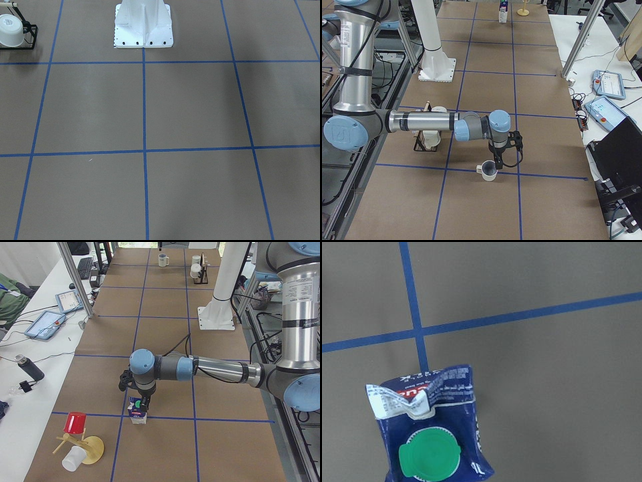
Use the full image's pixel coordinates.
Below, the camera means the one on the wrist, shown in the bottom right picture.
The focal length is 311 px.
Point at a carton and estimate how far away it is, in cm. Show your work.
Pixel: (431, 439)
Edges: (382, 438), (477, 421)
Size in the image = sqrt((477 - 382)**2 + (438 - 421)**2) = 97 px
Physical size ~ 5.5 cm
Distance from the camera = focal length * physical size / size in the image = 311 * 5.5 / 97 = 17.6 cm
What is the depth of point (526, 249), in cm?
37.3
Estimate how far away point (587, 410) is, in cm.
37.9
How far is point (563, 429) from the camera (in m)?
0.379
